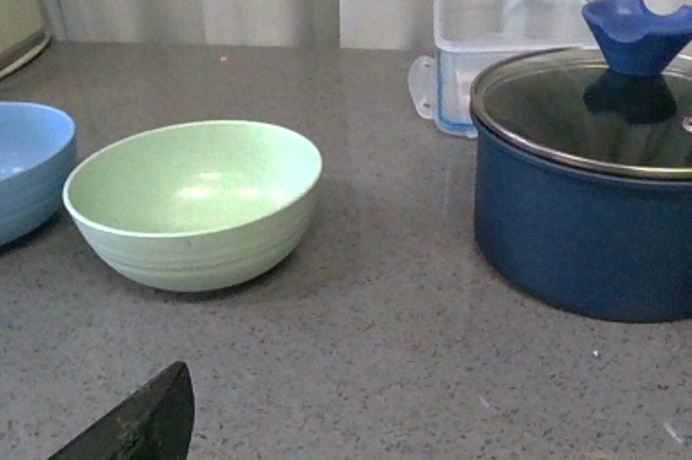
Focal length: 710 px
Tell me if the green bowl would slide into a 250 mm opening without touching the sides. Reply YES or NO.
YES
